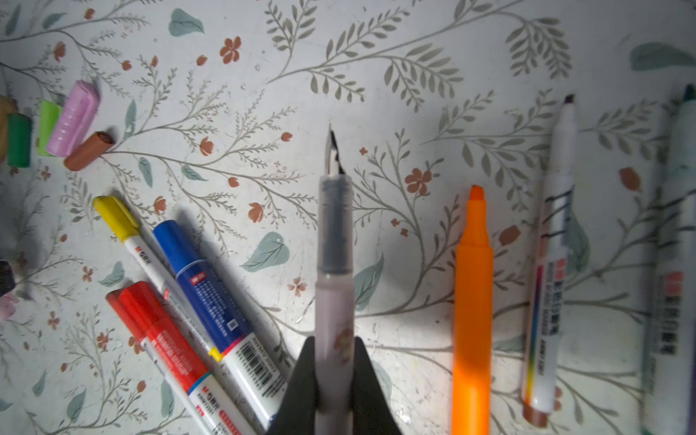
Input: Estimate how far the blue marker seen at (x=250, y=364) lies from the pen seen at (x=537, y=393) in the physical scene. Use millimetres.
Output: It comes to 134 mm.
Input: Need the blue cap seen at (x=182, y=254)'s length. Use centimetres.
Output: Approximately 3.2 cm.
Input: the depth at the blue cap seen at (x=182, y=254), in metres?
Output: It's roughly 0.148 m from the lens.
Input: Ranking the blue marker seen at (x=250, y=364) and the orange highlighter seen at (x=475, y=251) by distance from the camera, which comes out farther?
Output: The blue marker, it's more distant.
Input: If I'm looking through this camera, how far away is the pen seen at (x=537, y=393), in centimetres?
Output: 10.2 cm from the camera.
